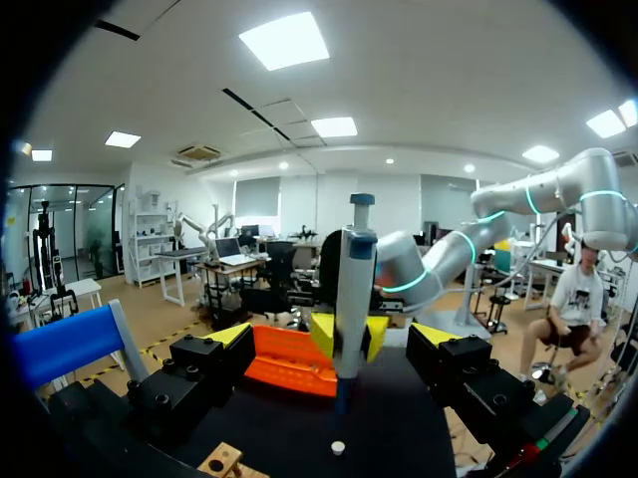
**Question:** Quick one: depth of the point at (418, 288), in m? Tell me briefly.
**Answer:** Somewhere near 0.38m.

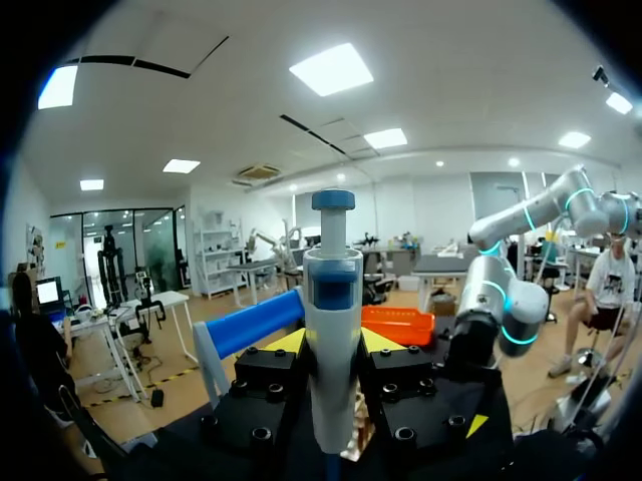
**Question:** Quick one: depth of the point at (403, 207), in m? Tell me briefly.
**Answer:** Somewhere near 5.14m.

